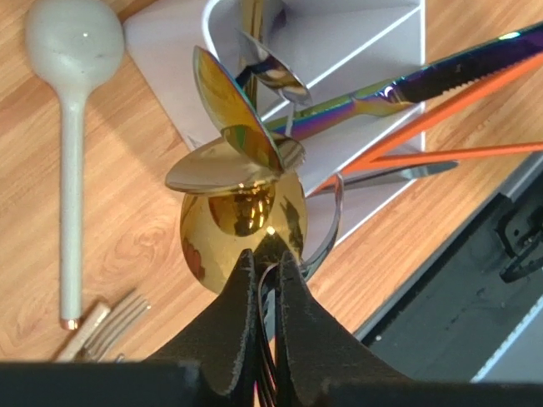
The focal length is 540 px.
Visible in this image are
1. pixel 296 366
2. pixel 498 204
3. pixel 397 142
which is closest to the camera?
pixel 296 366

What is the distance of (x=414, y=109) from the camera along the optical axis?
0.858ft

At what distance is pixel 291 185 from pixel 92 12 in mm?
154

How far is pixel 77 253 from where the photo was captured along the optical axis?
11.54 inches

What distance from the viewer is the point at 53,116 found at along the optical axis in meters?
0.274

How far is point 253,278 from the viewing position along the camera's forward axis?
4.75 inches

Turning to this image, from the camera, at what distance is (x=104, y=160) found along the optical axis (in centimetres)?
29.1

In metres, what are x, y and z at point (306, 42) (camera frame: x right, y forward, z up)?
(0.016, 0.247, 0.074)

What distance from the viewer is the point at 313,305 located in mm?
104

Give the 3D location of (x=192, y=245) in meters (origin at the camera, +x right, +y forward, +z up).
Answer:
(-0.022, 0.153, -0.012)

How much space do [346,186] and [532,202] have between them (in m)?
0.223

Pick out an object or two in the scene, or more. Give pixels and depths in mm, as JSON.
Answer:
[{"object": "gold spoon", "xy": [241, 234], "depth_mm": 146}]

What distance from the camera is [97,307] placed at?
1.015ft

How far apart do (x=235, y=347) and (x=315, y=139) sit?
20.3cm

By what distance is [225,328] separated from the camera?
0.300 feet

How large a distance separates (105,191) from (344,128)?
0.133 metres

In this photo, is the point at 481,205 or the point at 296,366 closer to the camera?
the point at 296,366

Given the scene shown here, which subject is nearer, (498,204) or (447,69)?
(447,69)
